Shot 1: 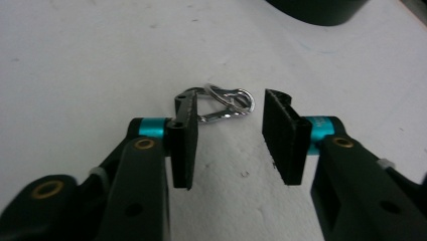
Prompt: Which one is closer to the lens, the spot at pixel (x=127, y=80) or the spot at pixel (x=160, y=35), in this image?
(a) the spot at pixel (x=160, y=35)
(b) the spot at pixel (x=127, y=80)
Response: (b)

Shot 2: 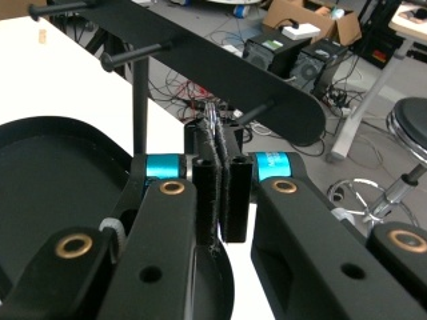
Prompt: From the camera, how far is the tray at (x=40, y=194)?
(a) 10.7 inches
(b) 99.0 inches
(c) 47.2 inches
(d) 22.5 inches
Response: (a)

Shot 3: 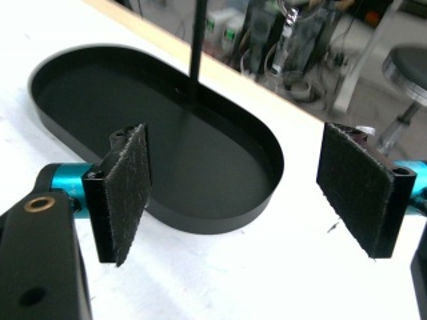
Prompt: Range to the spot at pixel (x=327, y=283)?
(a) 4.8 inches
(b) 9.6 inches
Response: (b)

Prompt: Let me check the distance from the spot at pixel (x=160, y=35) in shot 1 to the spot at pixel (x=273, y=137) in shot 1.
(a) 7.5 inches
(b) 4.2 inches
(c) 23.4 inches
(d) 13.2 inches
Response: (b)

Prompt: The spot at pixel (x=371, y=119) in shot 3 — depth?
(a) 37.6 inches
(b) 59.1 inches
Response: (b)

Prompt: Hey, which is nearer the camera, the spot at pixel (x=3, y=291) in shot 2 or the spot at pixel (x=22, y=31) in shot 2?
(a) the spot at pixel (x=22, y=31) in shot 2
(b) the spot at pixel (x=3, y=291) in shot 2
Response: (b)

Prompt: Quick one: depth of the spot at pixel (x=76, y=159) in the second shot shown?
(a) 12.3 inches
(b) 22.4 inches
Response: (a)

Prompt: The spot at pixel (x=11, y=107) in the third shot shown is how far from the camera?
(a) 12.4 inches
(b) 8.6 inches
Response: (a)

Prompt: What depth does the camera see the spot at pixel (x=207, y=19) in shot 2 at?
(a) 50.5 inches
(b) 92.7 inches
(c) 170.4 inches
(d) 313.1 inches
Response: (b)

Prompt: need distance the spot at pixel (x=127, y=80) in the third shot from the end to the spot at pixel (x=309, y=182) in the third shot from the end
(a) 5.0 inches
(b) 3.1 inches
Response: (a)

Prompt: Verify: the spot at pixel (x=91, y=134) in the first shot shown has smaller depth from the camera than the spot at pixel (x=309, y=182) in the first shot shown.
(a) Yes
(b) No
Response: (a)

